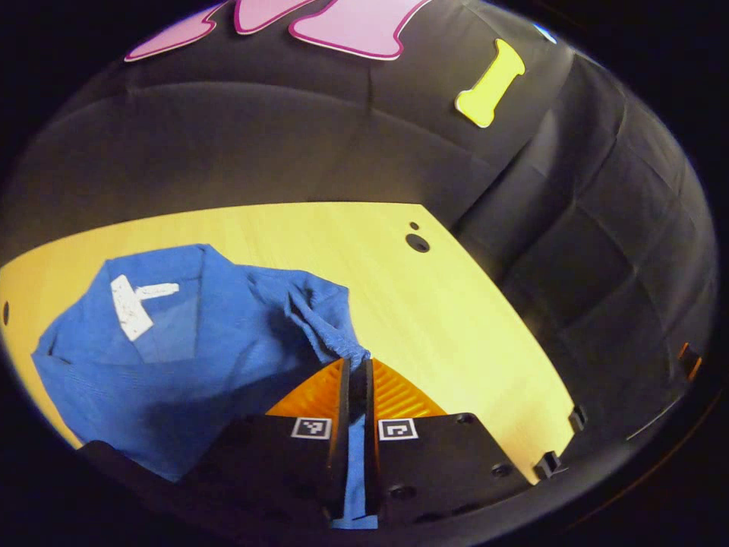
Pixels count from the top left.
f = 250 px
Seen from the camera, which is farther off, the spot at pixel x=497, y=375 or the spot at pixel x=318, y=282? spot at pixel x=497, y=375
The spot at pixel x=462, y=400 is how far from the camera (cm)? Leave out the unit. 23.6
What distance separates the spot at pixel x=219, y=197 from the spot at pixel x=318, y=282 (cm)? Leave out the unit. 21.5
which is nearer, the spot at pixel x=265, y=436 or the spot at pixel x=219, y=197 spot at pixel x=265, y=436
Depth of the spot at pixel x=454, y=328 from the viewer (cm)? Leave out the unit. 30.5
